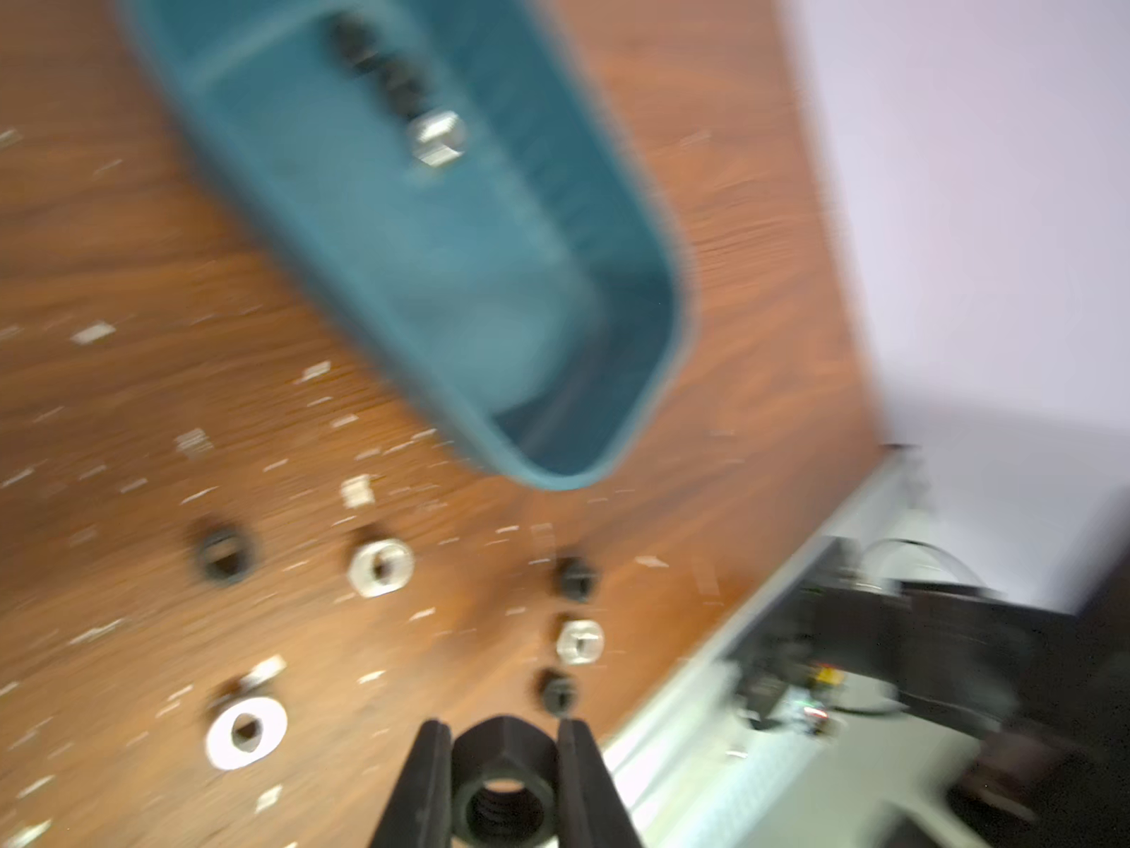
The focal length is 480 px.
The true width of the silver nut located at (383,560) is 3.3 cm.
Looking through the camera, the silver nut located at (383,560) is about 24.0 cm away.
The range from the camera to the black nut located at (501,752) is 7.9 cm.
